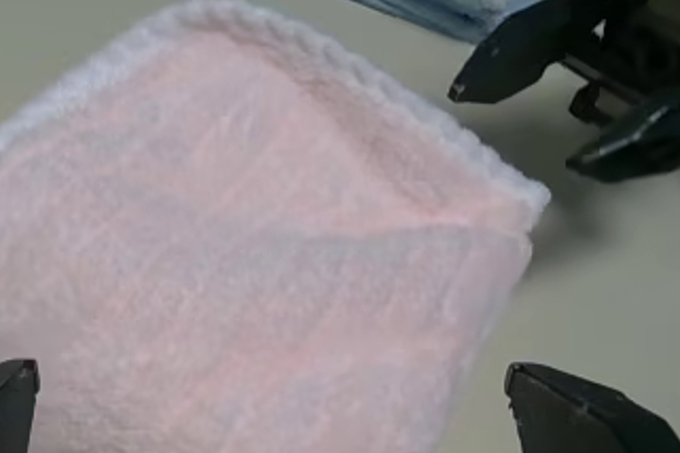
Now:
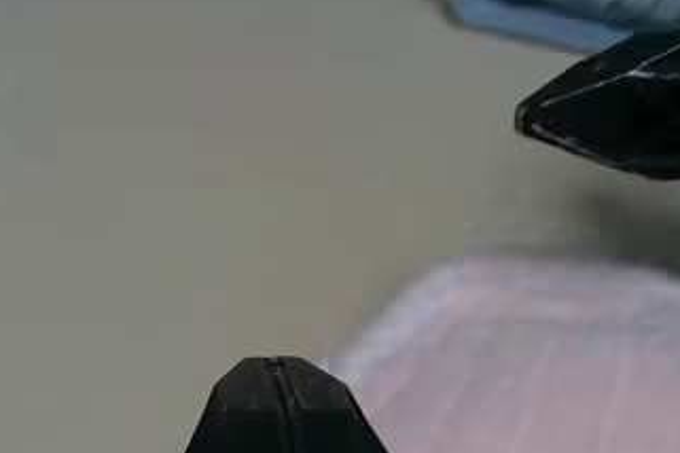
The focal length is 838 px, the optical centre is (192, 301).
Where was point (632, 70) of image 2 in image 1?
moved
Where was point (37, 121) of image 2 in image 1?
out of view
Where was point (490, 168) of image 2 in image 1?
hidden
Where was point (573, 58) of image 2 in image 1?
out of view
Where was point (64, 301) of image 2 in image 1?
out of view
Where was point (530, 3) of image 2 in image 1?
out of view
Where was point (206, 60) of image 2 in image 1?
out of view
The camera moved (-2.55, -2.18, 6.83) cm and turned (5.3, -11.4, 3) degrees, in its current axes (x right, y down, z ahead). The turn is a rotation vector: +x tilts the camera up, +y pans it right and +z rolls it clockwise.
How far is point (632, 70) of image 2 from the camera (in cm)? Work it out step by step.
Same point in image 1: it moved, so can't triangulate
Depth by eye ≈ 17.7 cm
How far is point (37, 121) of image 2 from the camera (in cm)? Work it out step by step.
Same point in image 1: out of view, so can't triangulate
Depth by eye ≈ 34.8 cm
